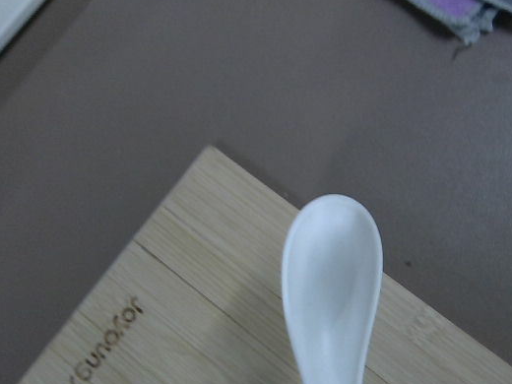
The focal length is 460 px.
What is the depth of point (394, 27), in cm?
27.2
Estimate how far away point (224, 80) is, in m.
0.27
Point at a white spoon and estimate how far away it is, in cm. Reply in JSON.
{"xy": [333, 250], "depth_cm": 16.5}
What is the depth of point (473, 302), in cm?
24.4
